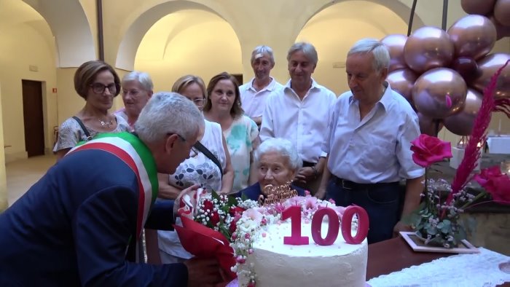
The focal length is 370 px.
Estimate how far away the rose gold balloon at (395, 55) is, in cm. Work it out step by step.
Edge pixels: (393, 34), (393, 71)
True size ≈ 28.9 cm
Size in the image = 71 - 34 = 37 px
Depth = focal length · true size / size in the image = 370 · 28.9 / 37 = 289.0 cm
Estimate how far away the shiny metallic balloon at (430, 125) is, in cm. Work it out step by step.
Edge pixels: (417, 114), (443, 124)
True size ≈ 20.6 cm
Size in the image = √((443 - 417)² + (124 - 114)²) = 28 px
Depth = focal length · true size / size in the image = 370 · 20.6 / 28 = 272.2 cm
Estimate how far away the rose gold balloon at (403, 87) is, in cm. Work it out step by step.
Edge pixels: (386, 79), (412, 98)
True size ≈ 23.6 cm
Size in the image = √((412 - 386)² + (98 - 79)²) = 32 px
Depth = focal length · true size / size in the image = 370 · 23.6 / 32 = 272.9 cm
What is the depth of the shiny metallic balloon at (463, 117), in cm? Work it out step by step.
Edge pixels: (482, 95), (452, 133)
True size ≈ 35.0 cm
Size in the image = √((482 - 452)² + (133 - 95)²) = 48 px
Depth = focal length · true size / size in the image = 370 · 35.0 / 48 = 269.8 cm
